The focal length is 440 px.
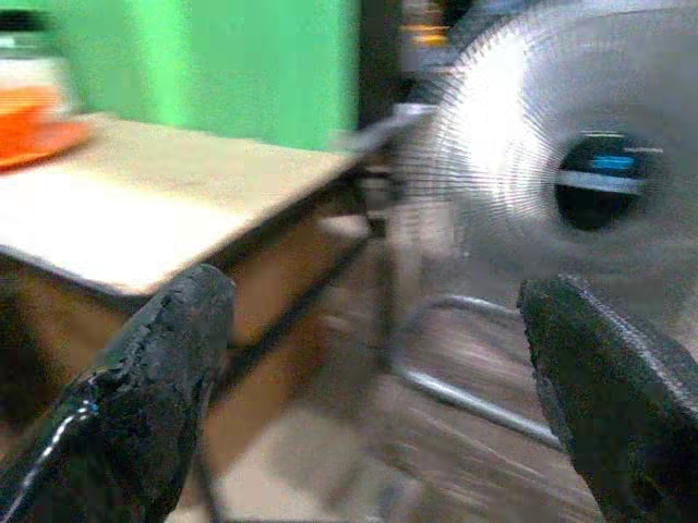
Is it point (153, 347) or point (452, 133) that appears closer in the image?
point (153, 347)

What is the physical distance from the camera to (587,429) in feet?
0.248

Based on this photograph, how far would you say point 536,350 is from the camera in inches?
3.60

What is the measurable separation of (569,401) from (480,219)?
1.621ft

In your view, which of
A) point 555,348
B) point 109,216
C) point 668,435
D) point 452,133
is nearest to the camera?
point 668,435

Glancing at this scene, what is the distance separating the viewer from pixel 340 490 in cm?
89.0

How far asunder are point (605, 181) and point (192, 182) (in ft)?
1.462

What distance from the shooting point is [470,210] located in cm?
55.6

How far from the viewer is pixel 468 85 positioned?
1.723ft

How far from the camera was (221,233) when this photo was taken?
1.300ft

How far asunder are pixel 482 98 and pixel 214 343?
508 millimetres

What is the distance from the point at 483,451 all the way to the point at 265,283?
45.3 centimetres

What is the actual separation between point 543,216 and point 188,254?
385 millimetres

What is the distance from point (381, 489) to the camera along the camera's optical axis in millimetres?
826

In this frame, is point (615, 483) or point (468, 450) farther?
point (468, 450)

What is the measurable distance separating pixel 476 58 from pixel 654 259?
0.296m

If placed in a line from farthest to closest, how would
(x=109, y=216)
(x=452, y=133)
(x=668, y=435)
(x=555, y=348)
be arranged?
(x=452, y=133) > (x=109, y=216) > (x=555, y=348) > (x=668, y=435)

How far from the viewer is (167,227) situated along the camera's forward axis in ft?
1.325

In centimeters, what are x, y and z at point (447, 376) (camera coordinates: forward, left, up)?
(61.6, -13.6, -16.6)

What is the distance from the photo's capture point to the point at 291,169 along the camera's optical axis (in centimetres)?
53.7

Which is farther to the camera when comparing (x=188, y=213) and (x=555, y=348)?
(x=188, y=213)

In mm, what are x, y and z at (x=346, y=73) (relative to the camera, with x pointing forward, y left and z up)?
(548, 4, 228)

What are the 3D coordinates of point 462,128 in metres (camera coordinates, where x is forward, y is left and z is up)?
(0.538, -0.138, 0.157)
